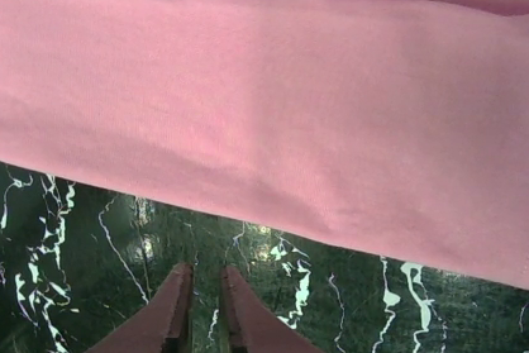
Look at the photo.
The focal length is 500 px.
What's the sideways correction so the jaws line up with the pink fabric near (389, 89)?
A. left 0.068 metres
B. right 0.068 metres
B.

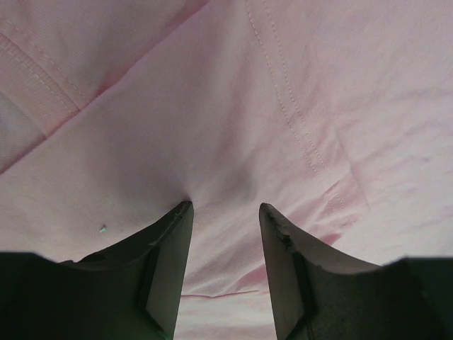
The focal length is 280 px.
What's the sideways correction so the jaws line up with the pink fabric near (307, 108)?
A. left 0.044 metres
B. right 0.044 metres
B.

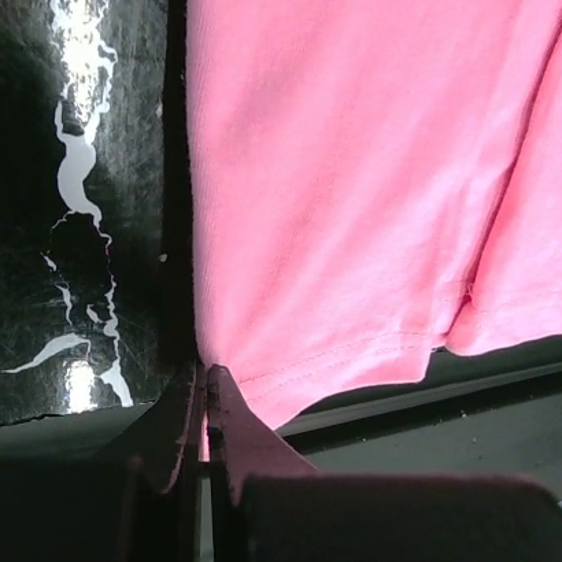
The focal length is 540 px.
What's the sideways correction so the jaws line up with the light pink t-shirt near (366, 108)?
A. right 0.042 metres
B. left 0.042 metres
A.

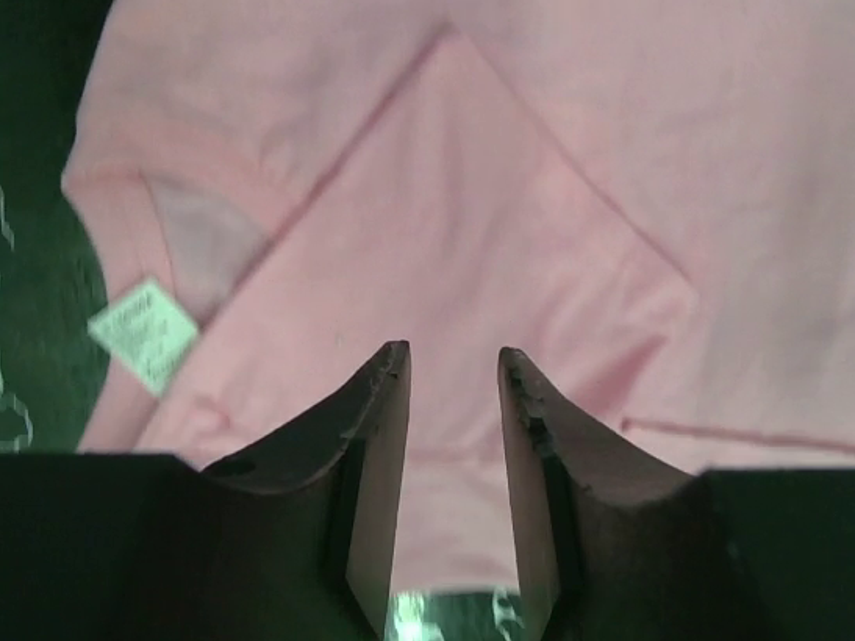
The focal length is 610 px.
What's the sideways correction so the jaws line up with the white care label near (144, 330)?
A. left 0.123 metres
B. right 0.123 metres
A.

